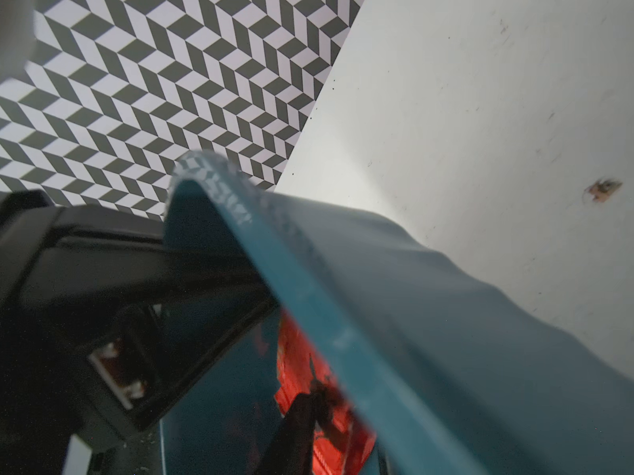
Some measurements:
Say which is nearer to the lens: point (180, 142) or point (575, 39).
point (575, 39)
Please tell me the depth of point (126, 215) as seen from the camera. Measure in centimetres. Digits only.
10.2
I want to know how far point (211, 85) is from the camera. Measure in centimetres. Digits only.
35.6
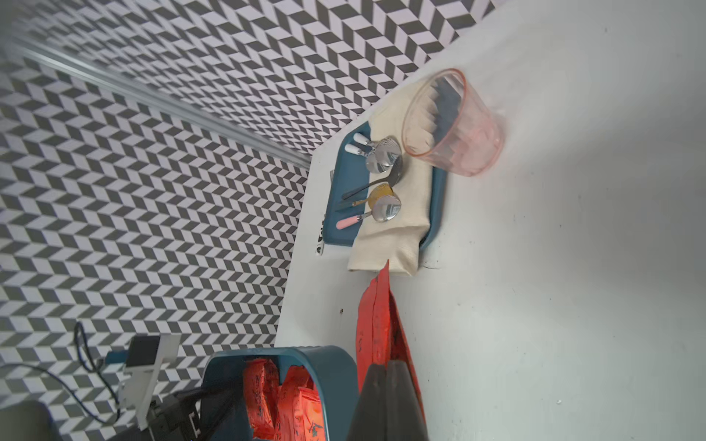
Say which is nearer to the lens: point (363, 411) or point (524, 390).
point (363, 411)
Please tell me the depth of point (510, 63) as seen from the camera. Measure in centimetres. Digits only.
26.3
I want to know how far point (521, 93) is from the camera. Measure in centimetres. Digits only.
24.3
